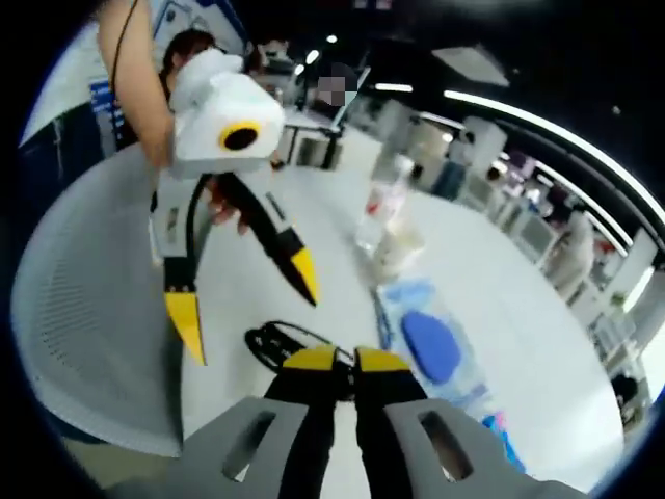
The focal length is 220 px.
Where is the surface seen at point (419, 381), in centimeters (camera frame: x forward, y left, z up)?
(20.5, -8.4, -14.7)

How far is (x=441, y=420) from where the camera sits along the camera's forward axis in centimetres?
4.6

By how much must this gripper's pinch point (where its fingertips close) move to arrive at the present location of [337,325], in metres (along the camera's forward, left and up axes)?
(0.123, 0.019, -0.035)

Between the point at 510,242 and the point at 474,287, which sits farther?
the point at 510,242

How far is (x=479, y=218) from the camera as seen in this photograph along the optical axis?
941 millimetres

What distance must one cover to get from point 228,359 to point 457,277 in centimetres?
43.9

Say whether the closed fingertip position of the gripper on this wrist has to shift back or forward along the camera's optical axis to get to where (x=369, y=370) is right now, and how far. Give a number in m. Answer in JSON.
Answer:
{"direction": "back", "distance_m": 0.041}

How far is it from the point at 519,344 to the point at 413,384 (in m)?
0.42

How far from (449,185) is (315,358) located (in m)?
3.60

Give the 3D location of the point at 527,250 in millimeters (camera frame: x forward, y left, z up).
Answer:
(1563, -1736, -2)

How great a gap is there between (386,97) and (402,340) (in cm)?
569.5

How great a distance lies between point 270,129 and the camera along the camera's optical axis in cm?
11.9

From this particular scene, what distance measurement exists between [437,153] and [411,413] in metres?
5.26

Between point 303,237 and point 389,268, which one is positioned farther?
point 303,237

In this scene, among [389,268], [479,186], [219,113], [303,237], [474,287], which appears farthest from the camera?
[479,186]

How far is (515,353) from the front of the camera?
0.28 metres

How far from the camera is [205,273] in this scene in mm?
242

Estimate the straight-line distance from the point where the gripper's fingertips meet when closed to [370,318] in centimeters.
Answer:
15.3

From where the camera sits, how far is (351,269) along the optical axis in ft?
1.12

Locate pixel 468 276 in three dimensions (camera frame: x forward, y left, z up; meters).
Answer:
(0.448, -0.284, -0.060)

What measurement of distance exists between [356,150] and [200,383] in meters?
2.15

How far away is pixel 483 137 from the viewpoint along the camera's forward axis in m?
3.73

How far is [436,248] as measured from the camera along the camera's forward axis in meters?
0.50

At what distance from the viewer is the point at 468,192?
2.51 metres

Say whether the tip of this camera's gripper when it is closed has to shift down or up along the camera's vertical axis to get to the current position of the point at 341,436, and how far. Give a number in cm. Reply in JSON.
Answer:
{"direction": "down", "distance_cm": 11.2}

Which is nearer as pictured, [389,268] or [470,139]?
[389,268]

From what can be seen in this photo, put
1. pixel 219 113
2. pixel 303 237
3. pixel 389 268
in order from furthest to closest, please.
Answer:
pixel 303 237 → pixel 389 268 → pixel 219 113
